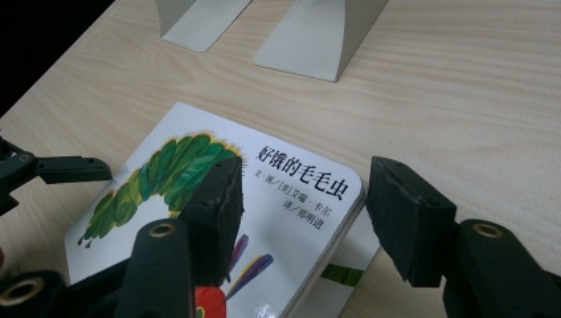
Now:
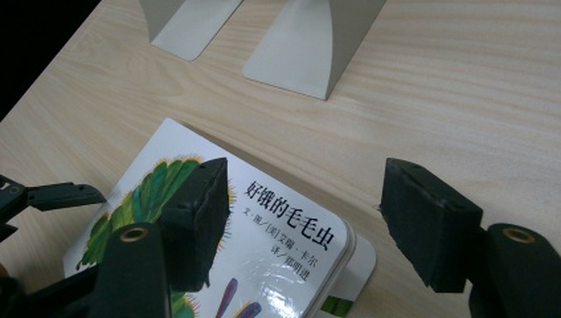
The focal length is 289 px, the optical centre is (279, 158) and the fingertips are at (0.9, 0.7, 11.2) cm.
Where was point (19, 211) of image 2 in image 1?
[25, 181]
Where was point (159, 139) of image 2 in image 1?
[169, 121]
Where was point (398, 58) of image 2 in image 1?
[405, 44]
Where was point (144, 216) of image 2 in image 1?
[152, 188]
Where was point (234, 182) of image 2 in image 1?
[246, 148]
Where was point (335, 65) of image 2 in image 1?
[344, 52]
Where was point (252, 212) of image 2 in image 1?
[263, 173]
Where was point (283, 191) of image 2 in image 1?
[296, 152]
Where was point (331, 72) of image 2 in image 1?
[341, 58]
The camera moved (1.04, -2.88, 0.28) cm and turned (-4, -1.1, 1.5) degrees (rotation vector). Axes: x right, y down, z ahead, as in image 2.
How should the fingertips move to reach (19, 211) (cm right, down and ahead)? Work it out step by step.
In image 1: (25, 181)
Lens distortion: small
Without the rotation = (25, 181) rotated by (4, 1.1, -1.5) degrees = (36, 167)
Parallax in y = 167 - 211 = -44 px
Pixels from centre = 167 - 158 = 9 px
Depth = (focal length * move down - pixels from centre * move ahead) / parallax = (289 * (-2.88) - 9 * 0.28) / (-44) = (-832.32 - 2.52) / (-44) = -834.84 / (-44) = 19.0 cm
Right of the camera ~ -17.3 cm
Down from the camera ~ 3.5 cm
Offset = (right, down, depth) - fingertips = (-17.3, 3.5, 19.0) - (0.9, 0.7, 11.2) = (-18.2, 2.8, 7.8) cm
Between the fingers? no
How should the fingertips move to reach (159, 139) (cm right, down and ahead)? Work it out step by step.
In image 1: (169, 121)
Lens distortion: small
Without the rotation = (169, 121) rotated by (4, 1.1, -1.5) degrees = (173, 103)
Parallax in y = 103 - 139 = -36 px
Pixels from centre = 103 - 158 = -55 px
Depth = (focal length * move down - pixels from centre * move ahead) / parallax = (289 * (-2.88) - (-55) * 0.28) / (-36) = (-832.32 - (-15.4)) / (-36) = -816.92 / (-36) = 22.7 cm
Right of the camera = (x - centre x) * depth / focal length = (159 - 279) * 22.7 / 289 = -9.4 cm
Down from the camera = (y - centre y) * depth / focal length = (139 - 158) * 22.7 / 289 = -1.5 cm
Offset = (right, down, depth) - fingertips = (-9.4, -1.5, 22.7) - (0.9, 0.7, 11.2) = (-10.3, -2.2, 11.5) cm
Between the fingers? no
